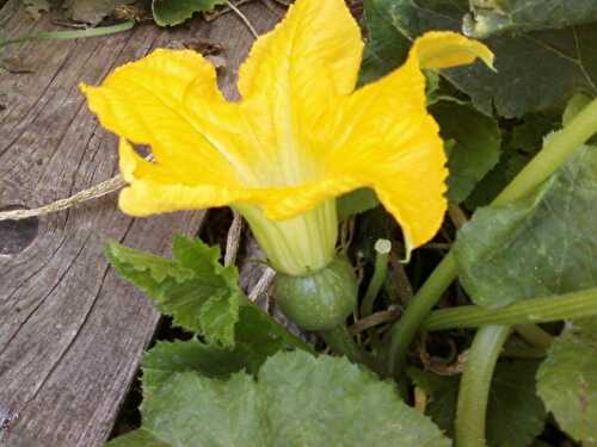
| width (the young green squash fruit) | 29 millimetres |
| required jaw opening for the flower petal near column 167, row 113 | 38 millimetres |
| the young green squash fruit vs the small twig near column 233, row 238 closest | the young green squash fruit |
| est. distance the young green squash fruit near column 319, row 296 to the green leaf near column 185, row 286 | 49 millimetres |
